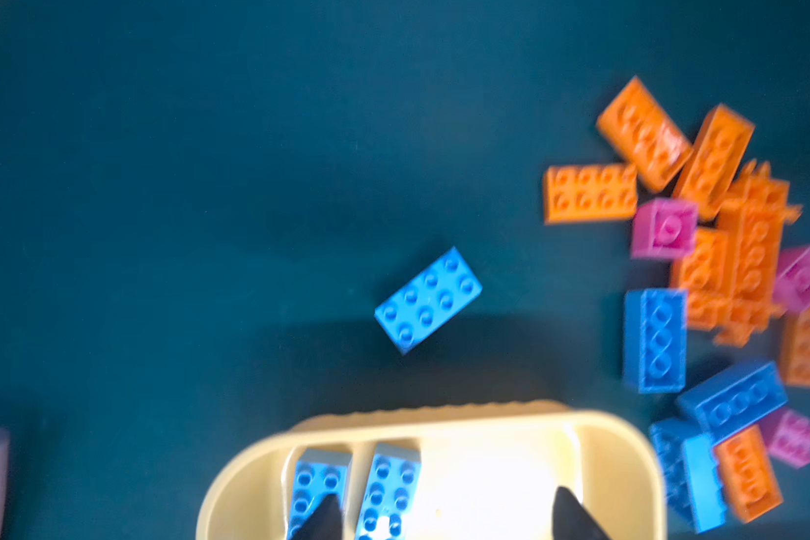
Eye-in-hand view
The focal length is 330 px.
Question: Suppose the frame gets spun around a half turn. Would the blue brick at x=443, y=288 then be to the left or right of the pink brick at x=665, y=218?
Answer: Right.

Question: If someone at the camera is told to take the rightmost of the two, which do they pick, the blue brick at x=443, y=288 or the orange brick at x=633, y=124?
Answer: The orange brick.

